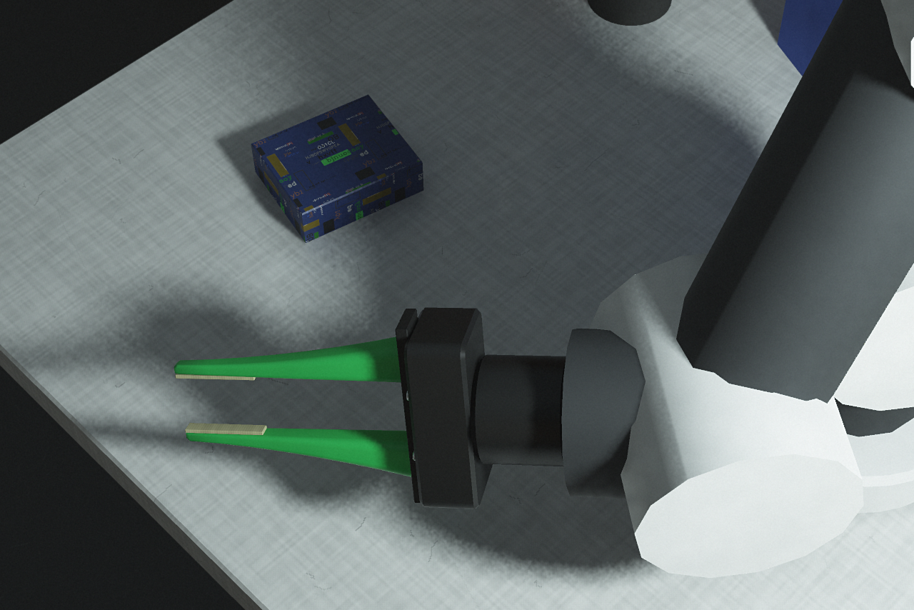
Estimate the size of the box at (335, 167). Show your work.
Actual span ~ 9.0 cm
Opposite edges: (272, 196), (402, 138)
Span in pixels = sqrt((402 - 272)**2 + (196 - 138)**2) = 142 px
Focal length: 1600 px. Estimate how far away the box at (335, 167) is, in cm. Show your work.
Depth = focal length * actual span / span in pixels = 1600 * 9.0 / 142 = 101.4 cm
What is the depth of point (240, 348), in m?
0.944
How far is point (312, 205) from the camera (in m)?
0.976
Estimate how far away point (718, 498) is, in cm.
70.7
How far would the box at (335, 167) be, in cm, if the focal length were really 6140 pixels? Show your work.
Depth = focal length * actual span / span in pixels = 6140 * 9.0 / 142 = 389.2 cm
